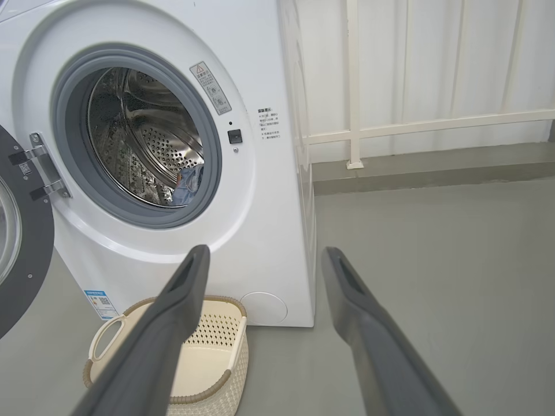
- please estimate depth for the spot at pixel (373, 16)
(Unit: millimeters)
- 1013 millimeters.
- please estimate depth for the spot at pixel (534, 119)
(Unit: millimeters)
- 1079 millimeters.
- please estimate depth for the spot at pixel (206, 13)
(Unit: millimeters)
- 368 millimeters.
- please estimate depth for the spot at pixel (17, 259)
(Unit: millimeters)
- 453 millimeters.
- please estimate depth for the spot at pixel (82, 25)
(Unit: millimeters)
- 393 millimeters.
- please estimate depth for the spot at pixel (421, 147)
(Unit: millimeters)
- 1267 millimeters.
